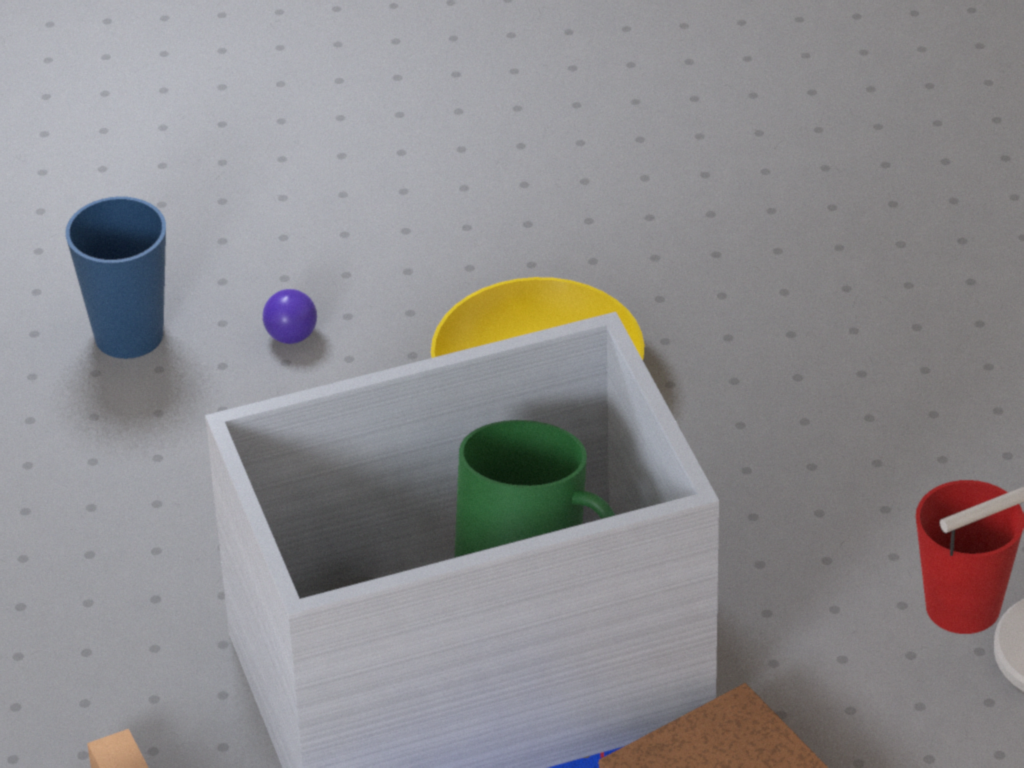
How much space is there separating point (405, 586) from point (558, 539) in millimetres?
108

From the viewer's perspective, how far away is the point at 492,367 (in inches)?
107.65

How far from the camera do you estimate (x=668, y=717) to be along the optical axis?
9.011ft

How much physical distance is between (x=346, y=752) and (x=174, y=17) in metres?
0.926

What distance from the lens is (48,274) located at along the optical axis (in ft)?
10.271

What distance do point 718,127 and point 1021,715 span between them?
682 millimetres

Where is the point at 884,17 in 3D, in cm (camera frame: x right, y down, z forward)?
(31.8, -31.3, 334.4)

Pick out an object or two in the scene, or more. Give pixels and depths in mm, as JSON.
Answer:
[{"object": "cup", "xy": [121, 272], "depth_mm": 2981}]

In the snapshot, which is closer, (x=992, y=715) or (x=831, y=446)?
(x=992, y=715)

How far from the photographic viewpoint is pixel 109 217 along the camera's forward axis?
9.956 feet

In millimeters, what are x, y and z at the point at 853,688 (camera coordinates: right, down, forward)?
(243, 216, 2786)

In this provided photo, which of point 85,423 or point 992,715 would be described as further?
point 85,423

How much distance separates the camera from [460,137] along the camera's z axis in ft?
10.636

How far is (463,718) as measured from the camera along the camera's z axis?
267.5 cm

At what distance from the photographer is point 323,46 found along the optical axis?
131.29 inches

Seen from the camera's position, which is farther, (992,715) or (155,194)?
(155,194)

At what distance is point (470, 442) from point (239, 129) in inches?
25.10

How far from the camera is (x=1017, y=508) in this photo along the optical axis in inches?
106.05
